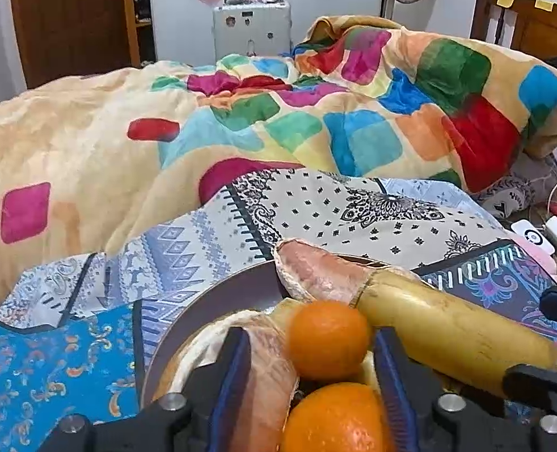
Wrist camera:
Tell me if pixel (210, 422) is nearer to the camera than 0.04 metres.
no
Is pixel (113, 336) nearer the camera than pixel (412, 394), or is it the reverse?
pixel (412, 394)
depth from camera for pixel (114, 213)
roughly 0.398 metres
